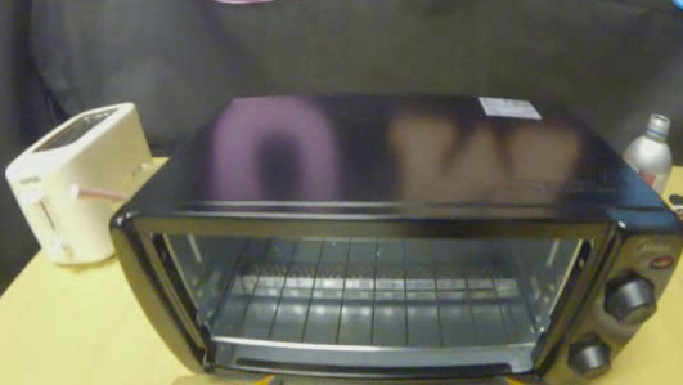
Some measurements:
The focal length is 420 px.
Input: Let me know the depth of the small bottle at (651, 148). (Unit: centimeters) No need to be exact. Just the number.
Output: 38
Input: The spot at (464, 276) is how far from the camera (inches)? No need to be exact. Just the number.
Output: 14
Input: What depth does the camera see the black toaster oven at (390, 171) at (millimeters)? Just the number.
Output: 244
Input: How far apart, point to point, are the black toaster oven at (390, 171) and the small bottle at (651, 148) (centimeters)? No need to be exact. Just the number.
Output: 35
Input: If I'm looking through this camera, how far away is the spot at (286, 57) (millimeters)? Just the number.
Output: 664
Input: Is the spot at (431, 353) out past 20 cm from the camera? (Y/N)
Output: Y
